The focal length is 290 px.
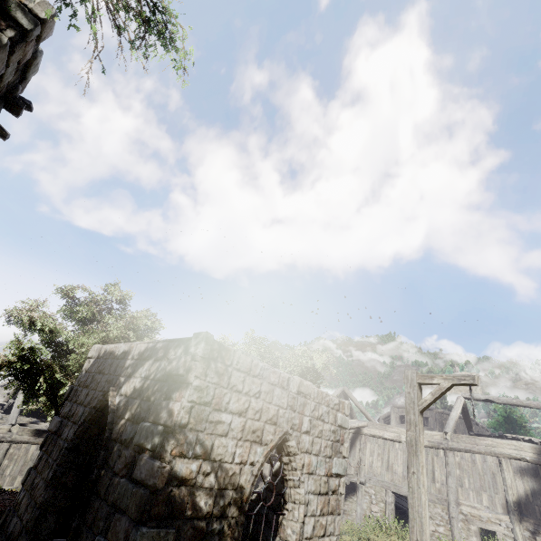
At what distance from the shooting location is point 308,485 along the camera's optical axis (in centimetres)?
712

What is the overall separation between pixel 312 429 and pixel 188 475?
3773 mm

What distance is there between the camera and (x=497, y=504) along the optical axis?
13.2 meters

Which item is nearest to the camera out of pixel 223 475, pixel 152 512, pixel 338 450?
pixel 152 512

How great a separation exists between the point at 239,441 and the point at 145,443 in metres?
1.79

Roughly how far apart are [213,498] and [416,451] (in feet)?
14.1

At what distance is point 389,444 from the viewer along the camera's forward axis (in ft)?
56.7

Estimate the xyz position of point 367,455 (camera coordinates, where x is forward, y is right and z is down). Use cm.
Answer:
(1765, 595, 1135)

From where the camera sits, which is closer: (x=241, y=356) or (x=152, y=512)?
(x=152, y=512)

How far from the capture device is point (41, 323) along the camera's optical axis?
37.9 feet

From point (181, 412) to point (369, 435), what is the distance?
1714cm

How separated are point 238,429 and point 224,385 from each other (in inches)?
38.1

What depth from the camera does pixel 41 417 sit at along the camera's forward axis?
80.5 feet

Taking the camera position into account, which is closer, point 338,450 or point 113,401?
point 113,401

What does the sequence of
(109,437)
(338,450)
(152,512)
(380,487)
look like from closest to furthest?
(152,512), (109,437), (338,450), (380,487)

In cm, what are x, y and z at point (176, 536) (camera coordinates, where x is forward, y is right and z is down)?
(460, -149, 422)

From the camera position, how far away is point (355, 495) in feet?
55.7

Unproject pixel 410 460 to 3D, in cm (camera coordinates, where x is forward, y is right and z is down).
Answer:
(620, 303, 411)

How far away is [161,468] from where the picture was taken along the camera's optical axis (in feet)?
15.2

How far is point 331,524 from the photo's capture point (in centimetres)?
747

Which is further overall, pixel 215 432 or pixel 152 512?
pixel 215 432

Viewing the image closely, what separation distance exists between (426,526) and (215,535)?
4.06 metres

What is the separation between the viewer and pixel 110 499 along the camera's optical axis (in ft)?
16.7
